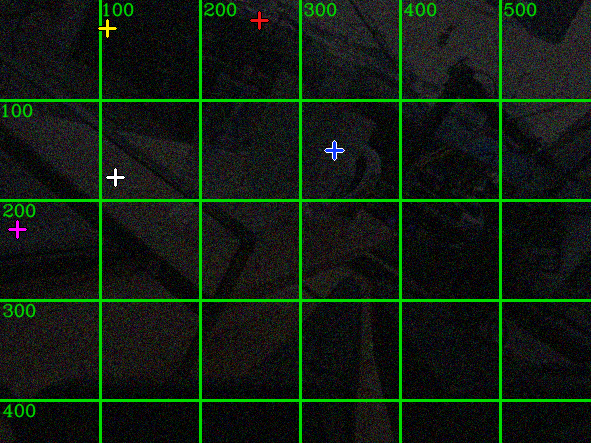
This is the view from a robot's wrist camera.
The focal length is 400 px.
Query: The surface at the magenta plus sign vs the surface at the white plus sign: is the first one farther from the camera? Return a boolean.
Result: True
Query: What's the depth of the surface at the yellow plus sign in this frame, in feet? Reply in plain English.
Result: The depth is 15.4ft.
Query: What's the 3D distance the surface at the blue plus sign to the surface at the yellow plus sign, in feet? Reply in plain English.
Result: Around 17.5ft, point to point.
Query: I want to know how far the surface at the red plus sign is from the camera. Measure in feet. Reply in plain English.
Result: 15.0ft or so.
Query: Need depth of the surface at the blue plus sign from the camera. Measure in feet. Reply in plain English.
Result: I'd say 1.0ft.
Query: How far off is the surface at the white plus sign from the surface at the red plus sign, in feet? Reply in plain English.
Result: About 16.0ft.
